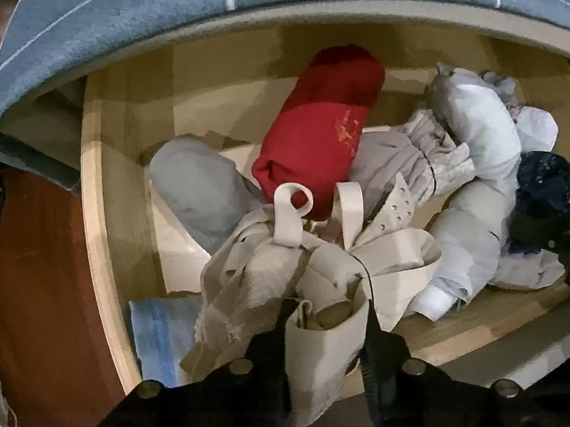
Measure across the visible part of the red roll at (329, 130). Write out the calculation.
Physical span ≈ 5.6 cm
Opposite edges: (281, 108), (358, 144)
Apparent span = sqrt((358 - 281)^2 + (144 - 108)^2) = 85 px
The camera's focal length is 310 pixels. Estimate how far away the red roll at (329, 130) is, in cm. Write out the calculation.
Distance from the camera = focal length * physical span / apparent span = 310 * 5.6 / 85 = 20.4 cm
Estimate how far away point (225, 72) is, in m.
0.23
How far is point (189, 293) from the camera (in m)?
0.21
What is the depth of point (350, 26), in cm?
25.1
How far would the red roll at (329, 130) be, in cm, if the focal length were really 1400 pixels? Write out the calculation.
Distance from the camera = focal length * physical span / apparent span = 1400 * 5.6 / 85 = 92.2 cm
